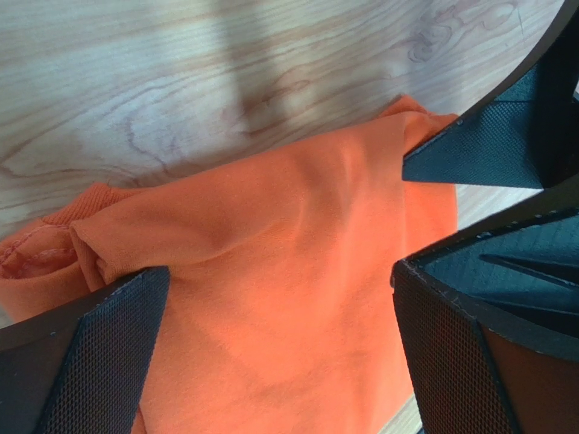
Question: Depth estimate for the spot at pixel (x=455, y=131), please.
Answer: I'd estimate 20.9 centimetres.

Question: Depth estimate for the spot at pixel (x=446, y=372), please.
Answer: About 10.0 centimetres from the camera.

Question: At what distance from the camera does the spot at pixel (x=87, y=185) appear?
Answer: The spot at pixel (x=87, y=185) sits about 13.4 centimetres away.

Question: Guess how far the spot at pixel (x=190, y=226) is from the lens.
Answer: Around 13.8 centimetres.

Question: depth from camera for the spot at pixel (x=31, y=405)
Answer: About 6.7 centimetres.

Question: What is the distance between the camera and the spot at pixel (x=161, y=186)?
Answer: Roughly 13.7 centimetres from the viewpoint.

